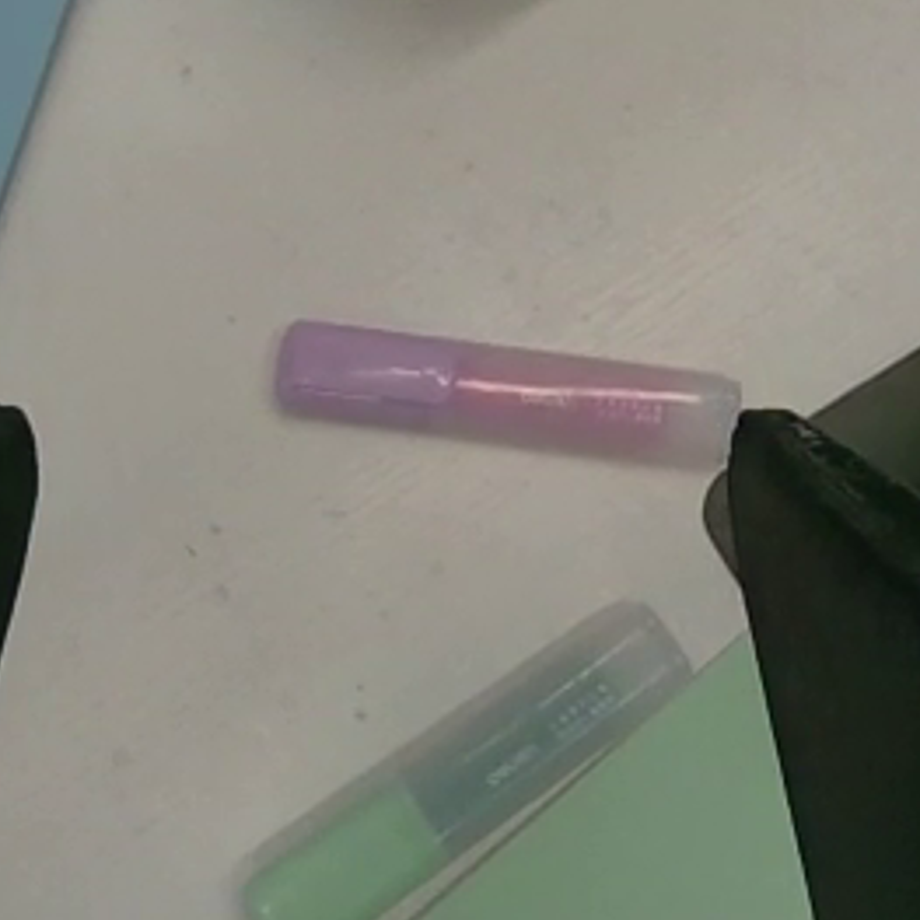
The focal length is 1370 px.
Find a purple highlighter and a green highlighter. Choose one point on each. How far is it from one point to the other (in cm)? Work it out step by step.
Purple highlighter: pixel (508, 393), depth ~ 34.9 cm
Green highlighter: pixel (456, 778), depth ~ 32.6 cm
Offset across the image ~ 9.1 cm
Depth offset = 34.9 - 32.6 = 2.3 cm
Total distance = sqrt(offset across the image**2 + depth offset**2) = sqrt(9.1**2 + 2.3**2) = 9.4 cm
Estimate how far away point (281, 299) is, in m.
0.363
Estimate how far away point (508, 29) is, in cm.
38.4
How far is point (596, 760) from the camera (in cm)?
33.1
